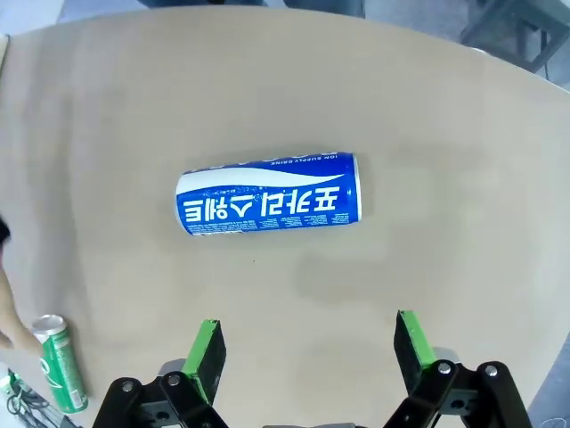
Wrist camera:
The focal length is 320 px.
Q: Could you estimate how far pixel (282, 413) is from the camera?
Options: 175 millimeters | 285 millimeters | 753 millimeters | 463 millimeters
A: 285 millimeters
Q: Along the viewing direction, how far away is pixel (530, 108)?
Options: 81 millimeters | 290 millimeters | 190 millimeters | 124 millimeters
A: 190 millimeters
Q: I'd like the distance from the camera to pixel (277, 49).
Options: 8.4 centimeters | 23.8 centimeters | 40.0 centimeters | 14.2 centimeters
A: 23.8 centimeters
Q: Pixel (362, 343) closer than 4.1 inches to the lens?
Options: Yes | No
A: No
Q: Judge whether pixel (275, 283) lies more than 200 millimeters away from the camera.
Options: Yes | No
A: Yes
